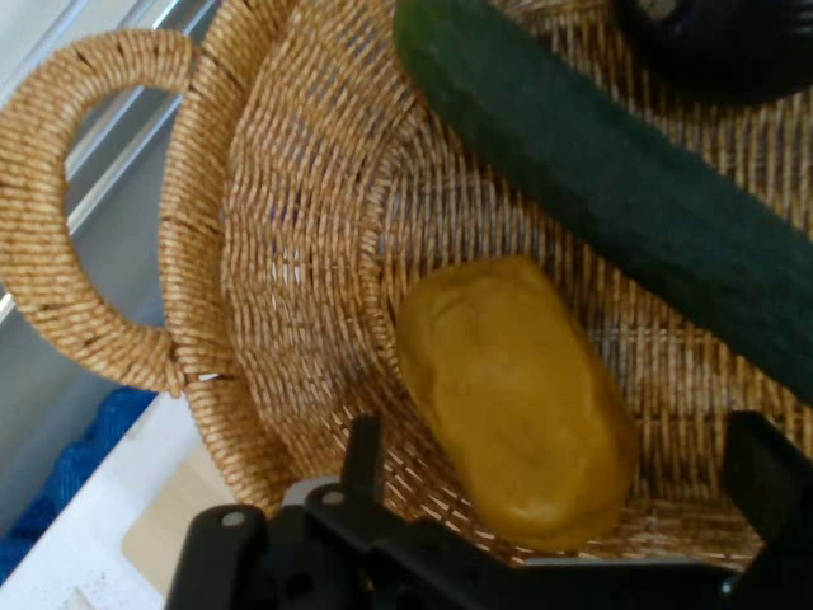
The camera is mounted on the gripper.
Would the left arm have the shorter reach to the looped handle, if arms stood at the photo's left and right edges? yes
Splitting the picture with one vertical line so the looped handle and the cucumber land on different sides, which side gets the looped handle: right or left? left
If the image were displayed upside down on a monitor, which of the looped handle or the yellow potato would a viewer see further up the screen? the yellow potato
Turning the image 90 degrees clockwise, in which half would the cucumber land, bottom or top? bottom
